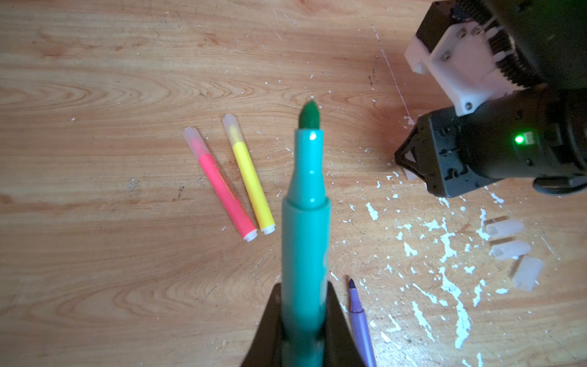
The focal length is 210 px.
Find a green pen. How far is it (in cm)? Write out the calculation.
Pixel: (296, 253)
Opposite edges: (282, 233), (329, 234)
Span in pixels = sqrt((329 - 282)^2 + (234 - 233)^2) = 47 px
True span ≈ 1.3 cm
Depth = focal length * true span / span in pixels = 210 * 1.3 / 47 = 5.8 cm
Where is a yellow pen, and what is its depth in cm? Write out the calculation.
Pixel: (255, 193)
Opposite edges: (226, 115), (270, 233)
Span in pixels = sqrt((270 - 226)^2 + (233 - 115)^2) = 126 px
True span ≈ 13.6 cm
Depth = focal length * true span / span in pixels = 210 * 13.6 / 126 = 22.7 cm
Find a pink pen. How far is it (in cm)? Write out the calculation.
Pixel: (245, 227)
Opposite edges: (186, 128), (253, 239)
Span in pixels = sqrt((253 - 186)^2 + (239 - 128)^2) = 130 px
True span ≈ 13.7 cm
Depth = focal length * true span / span in pixels = 210 * 13.7 / 130 = 22.1 cm
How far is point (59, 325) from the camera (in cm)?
17.3
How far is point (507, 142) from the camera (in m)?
0.135
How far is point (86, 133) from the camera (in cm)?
22.4
